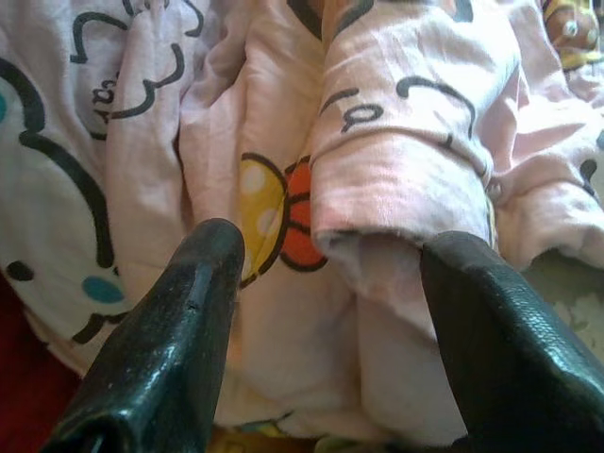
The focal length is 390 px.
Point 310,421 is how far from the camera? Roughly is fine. 11 inches
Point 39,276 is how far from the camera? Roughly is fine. 10 inches
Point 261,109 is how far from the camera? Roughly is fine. 8 inches
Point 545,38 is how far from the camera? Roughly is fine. 11 inches
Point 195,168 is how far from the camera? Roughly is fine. 8 inches
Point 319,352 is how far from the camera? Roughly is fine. 8 inches
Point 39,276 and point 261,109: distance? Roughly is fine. 8 inches
